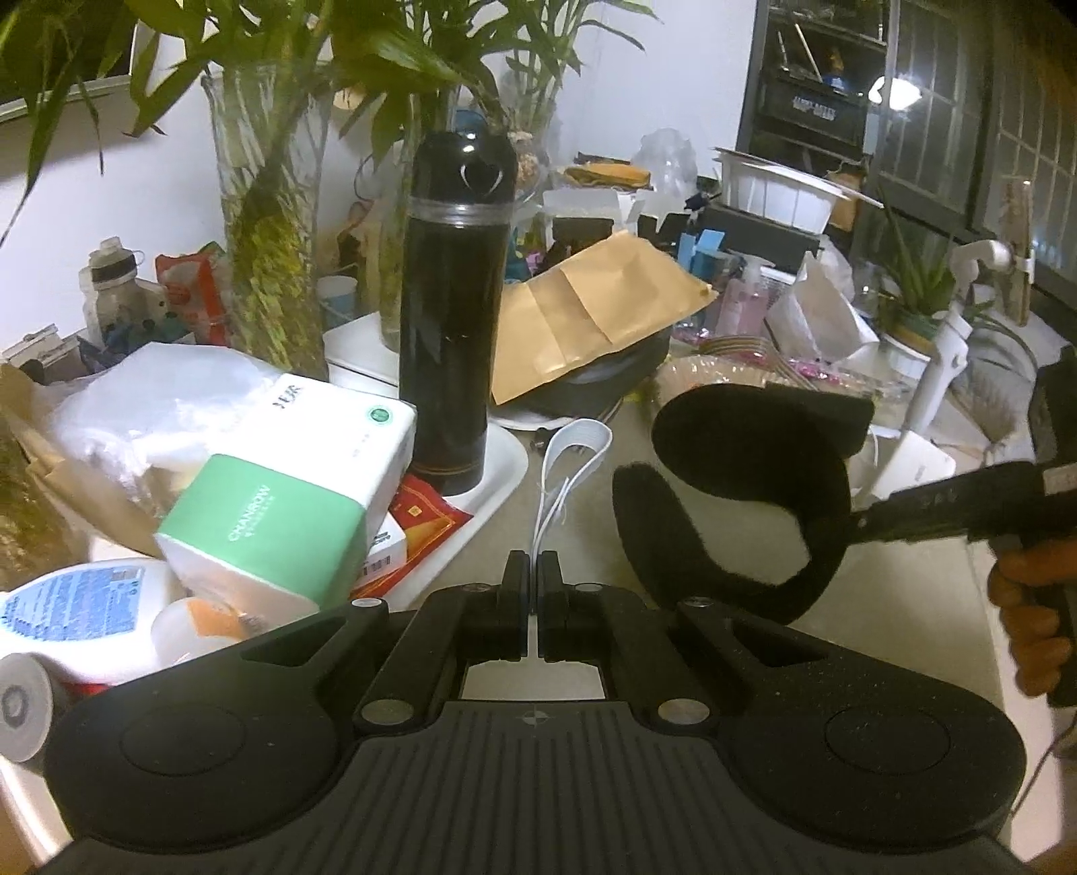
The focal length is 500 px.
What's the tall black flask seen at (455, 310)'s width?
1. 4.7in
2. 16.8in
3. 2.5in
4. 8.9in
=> 3. 2.5in
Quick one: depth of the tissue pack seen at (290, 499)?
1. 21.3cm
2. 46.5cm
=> 1. 21.3cm
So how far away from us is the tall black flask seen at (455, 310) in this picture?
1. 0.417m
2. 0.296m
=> 2. 0.296m
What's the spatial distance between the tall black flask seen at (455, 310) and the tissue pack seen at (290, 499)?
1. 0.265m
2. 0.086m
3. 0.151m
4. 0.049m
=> 3. 0.151m
